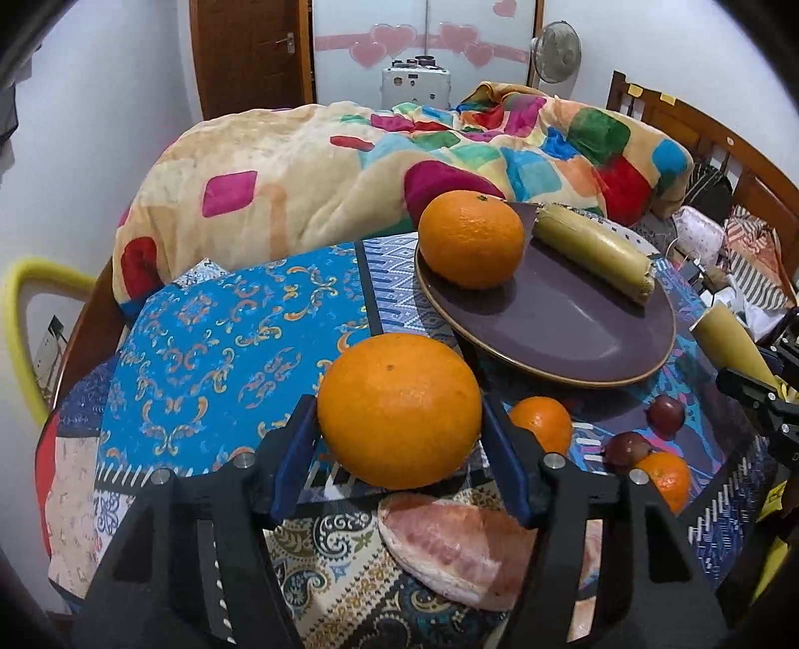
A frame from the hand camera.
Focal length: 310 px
Q: The large orange at pixel 398,409 less wide than 120 mm?
(A) Yes (B) No
A: (A)
Q: The brown plate or the large orange at pixel 398,409: which one is farther away from the camera?
(A) the brown plate (B) the large orange
A: (A)
